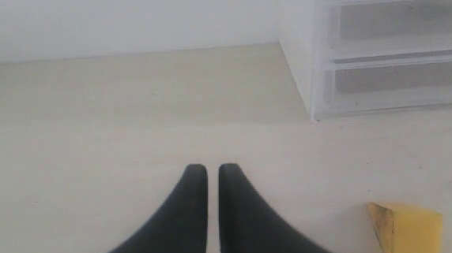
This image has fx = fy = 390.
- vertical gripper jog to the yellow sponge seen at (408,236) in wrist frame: down by 119 millimeters
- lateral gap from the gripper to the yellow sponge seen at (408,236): right by 139 millimeters
